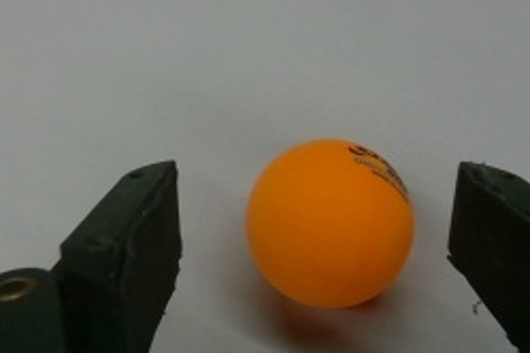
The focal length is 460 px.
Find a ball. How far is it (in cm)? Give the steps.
Position in the image: (330, 213)
Endpoints: (328, 139), (328, 307)
Size in pixels = 307 - 139 = 168 px
Real size ≈ 3.8 cm
Depth = focal length * real size / size in pixels = 460 * 3.8 / 168 = 10.4 cm
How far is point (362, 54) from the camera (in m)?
0.169
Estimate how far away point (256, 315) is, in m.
0.124
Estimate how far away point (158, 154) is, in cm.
14.6
